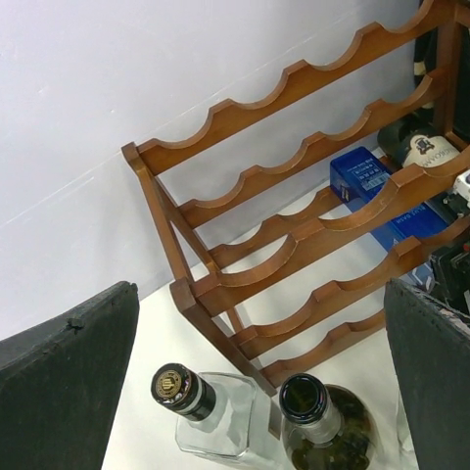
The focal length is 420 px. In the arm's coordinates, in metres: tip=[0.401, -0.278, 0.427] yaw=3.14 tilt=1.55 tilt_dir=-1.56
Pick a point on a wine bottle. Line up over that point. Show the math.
Wine bottle: at (219, 401)
Where the gripper would land: (321, 395)
Error right in the image ≈ -0.090 m
Error up in the image ≈ 0.024 m
Image right, in the arm's axes = (cos(yaw), sin(yaw)) = (cos(3.14), sin(3.14)) = (-1.000, 0.002)
Image up, in the arm's axes = (-sin(yaw), cos(yaw)) = (-0.002, -1.000)
Move = error right · image right + error up · image up = -0.090 · (-1.000, 0.002) + 0.024 · (-0.002, -1.000) = (0.090, -0.024) m
New position = tip + move = (0.401, -0.278) + (0.090, -0.024) = (0.491, -0.302) m
Distance to move = √(0.090² + (-0.024)²) = 0.093 m
Already lined up (within 0.02 m)? 0.093 ≥ 0.02, so no
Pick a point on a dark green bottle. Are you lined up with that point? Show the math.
Dark green bottle: at (329, 430)
Where the gripper would land: (321, 395)
Error right in the image ≈ -0.003 m
Error up in the image ≈ -0.009 m
Image right, in the arm's axes = (cos(yaw), sin(yaw)) = (cos(3.14), sin(3.14)) = (-1.000, 0.002)
Image up, in the arm's axes = (-sin(yaw), cos(yaw)) = (-0.002, -1.000)
Move = error right · image right + error up · image up = -0.003 · (-1.000, 0.002) + (-0.009) · (-0.002, -1.000) = (0.003, 0.009) m
New position = tip + move = (0.401, -0.278) + (0.003, 0.009) = (0.404, -0.269) m
Distance to move = √(0.003² + 0.009²) = 0.009 m
Lined up (within 0.02 m)? 0.009 < 0.02, so yes
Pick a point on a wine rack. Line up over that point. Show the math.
Wine rack: at (208, 296)
Where the gripper would land: (321, 395)
Error right in the image ≈ -0.091 m
Error up in the image ≈ 0.100 m
Image right, in the arm's axes = (cos(yaw), sin(yaw)) = (cos(3.14), sin(3.14)) = (-1.000, 0.002)
Image up, in the arm's axes = (-sin(yaw), cos(yaw)) = (-0.002, -1.000)
Move = error right · image right + error up · image up = -0.091 · (-1.000, 0.002) + 0.100 · (-0.002, -1.000) = (0.091, -0.100) m
New position = tip + move = (0.401, -0.278) + (0.091, -0.100) = (0.492, -0.378) m
Distance to move = √(0.091² + (-0.100)²) = 0.135 m
Already lined up (within 0.02 m)? 0.135 ≥ 0.02, so no
